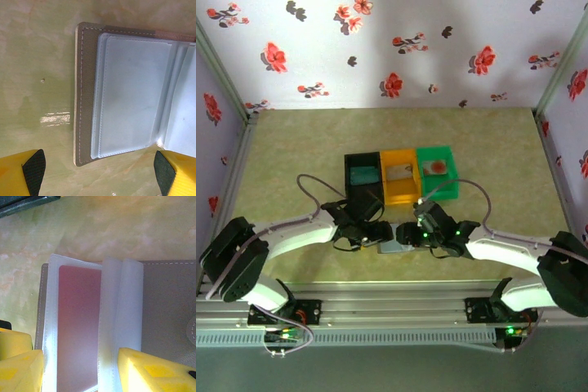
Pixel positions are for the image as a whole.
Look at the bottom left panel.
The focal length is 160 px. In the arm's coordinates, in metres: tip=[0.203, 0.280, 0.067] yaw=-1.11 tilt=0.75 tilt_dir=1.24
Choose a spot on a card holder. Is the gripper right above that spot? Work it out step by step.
Card holder: pixel (174, 302)
Where the gripper would land: (83, 355)
Error right in the picture ≈ 0.047 m
Error up in the picture ≈ 0.030 m
Picture right, in the arm's axes = (cos(yaw), sin(yaw)) = (cos(-1.11), sin(-1.11)) = (0.445, -0.896)
Picture up, in the arm's axes = (-sin(yaw), cos(yaw)) = (0.896, 0.445)
Move = error right * picture right + error up * picture up = 0.047 * (0.445, -0.896) + 0.030 * (0.896, 0.445) = (0.048, -0.029) m
Goal = tip + move = (0.203, 0.280) + (0.048, -0.029) = (0.251, 0.251) m
Length of the move = sqrt(0.048^2 + (-0.029)^2) = 0.056 m
Lined up (within 0.02 m)? 0.056 >= 0.02, so no
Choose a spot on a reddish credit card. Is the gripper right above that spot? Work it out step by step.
Reddish credit card: pixel (79, 331)
Where the gripper would land: (83, 355)
Error right in the picture ≈ -0.002 m
Error up in the picture ≈ 0.014 m
Picture right, in the arm's axes = (cos(yaw), sin(yaw)) = (cos(-1.11), sin(-1.11)) = (0.445, -0.896)
Picture up, in the arm's axes = (-sin(yaw), cos(yaw)) = (0.896, 0.445)
Move = error right * picture right + error up * picture up = -0.002 * (0.445, -0.896) + 0.014 * (0.896, 0.445) = (0.012, 0.008) m
Goal = tip + move = (0.203, 0.280) + (0.012, 0.008) = (0.215, 0.288) m
Length of the move = sqrt(0.012^2 + 0.008^2) = 0.014 m
Lined up (within 0.02 m)? 0.014 < 0.02, so yes
